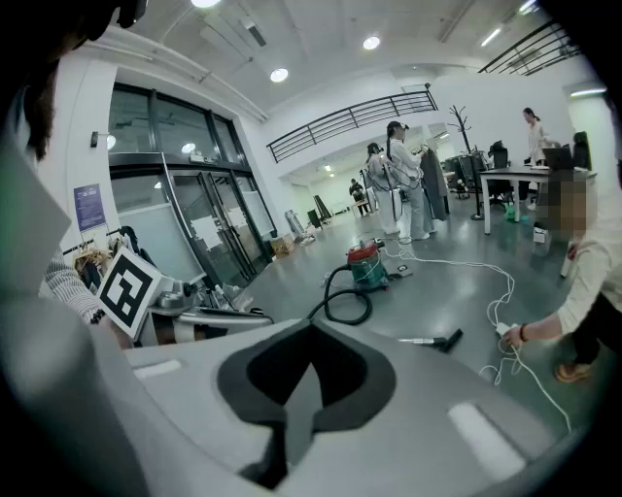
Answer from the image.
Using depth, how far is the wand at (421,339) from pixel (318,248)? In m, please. 2.82
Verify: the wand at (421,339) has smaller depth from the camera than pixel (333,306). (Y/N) Y.
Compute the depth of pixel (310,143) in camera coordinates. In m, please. 4.40
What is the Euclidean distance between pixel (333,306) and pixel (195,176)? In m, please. 3.16
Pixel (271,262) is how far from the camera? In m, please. 3.68
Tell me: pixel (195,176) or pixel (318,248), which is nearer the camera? pixel (195,176)
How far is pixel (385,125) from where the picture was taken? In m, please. 3.67
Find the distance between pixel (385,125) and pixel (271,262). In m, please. 5.57
